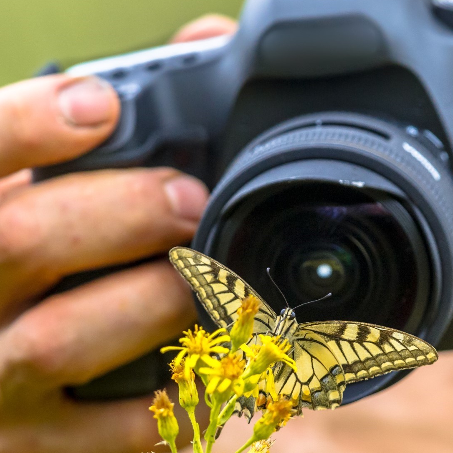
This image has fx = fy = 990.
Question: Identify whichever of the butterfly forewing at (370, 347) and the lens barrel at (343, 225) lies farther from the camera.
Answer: I'd go with the lens barrel.

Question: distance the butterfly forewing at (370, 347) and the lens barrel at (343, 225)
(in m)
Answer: It comes to 0.065 m.

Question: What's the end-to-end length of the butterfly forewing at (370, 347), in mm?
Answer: 31 mm end to end.

